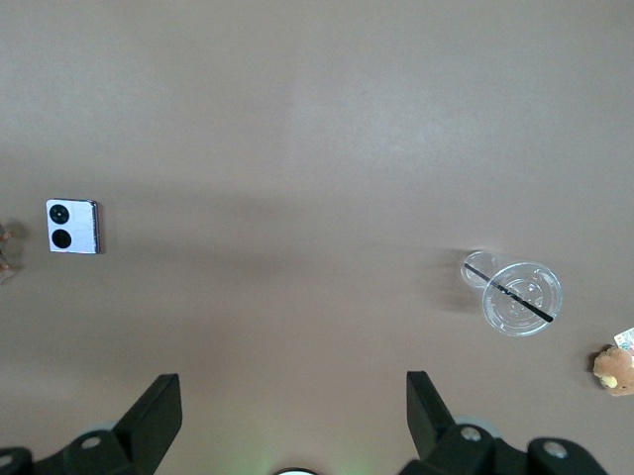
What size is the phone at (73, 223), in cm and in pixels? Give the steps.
True size ≈ 8.5 cm
Opposite edges: (73, 200), (73, 252)
Apparent size = 252 − 200 = 52 px
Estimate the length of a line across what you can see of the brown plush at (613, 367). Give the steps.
True size ≈ 7.6 cm
Opposite edges: (613, 347), (613, 395)
Apparent size = 395 − 347 = 48 px
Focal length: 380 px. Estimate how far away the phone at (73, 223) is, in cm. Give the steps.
Depth = focal length × true size ÷ apparent size = 380 × 8.5 ÷ 52 = 62.1 cm
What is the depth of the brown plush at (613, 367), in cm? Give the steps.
Depth = focal length × true size ÷ apparent size = 380 × 7.6 ÷ 48 = 60.2 cm
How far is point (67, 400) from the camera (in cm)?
68.1
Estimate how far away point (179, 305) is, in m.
0.637
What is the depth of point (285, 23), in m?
0.544
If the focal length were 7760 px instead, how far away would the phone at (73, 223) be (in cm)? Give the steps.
Depth = focal length × true size ÷ apparent size = 7760 × 8.5 ÷ 52 = 1268.5 cm
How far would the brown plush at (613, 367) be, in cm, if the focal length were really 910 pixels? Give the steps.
Depth = focal length × true size ÷ apparent size = 910 × 7.6 ÷ 48 = 144.1 cm
